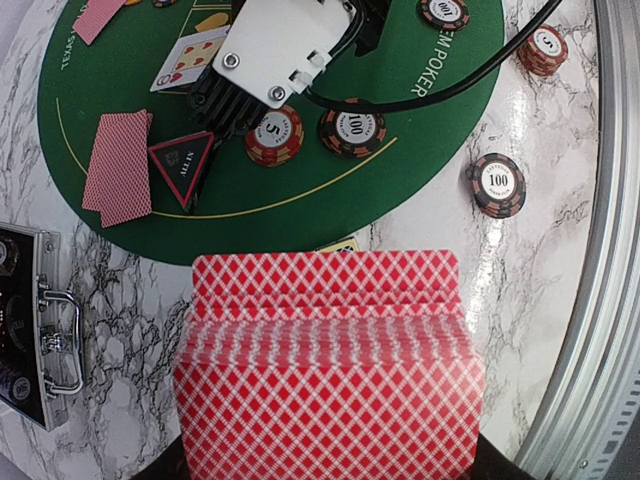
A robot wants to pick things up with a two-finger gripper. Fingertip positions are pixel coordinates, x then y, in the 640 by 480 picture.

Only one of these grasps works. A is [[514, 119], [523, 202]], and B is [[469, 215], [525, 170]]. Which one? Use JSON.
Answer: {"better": "B", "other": "finger_hits_object"}

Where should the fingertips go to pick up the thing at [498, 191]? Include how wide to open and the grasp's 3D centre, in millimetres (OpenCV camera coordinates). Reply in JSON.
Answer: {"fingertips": [[478, 142], [511, 232]], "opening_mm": 68, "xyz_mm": [121, -42, 217]}

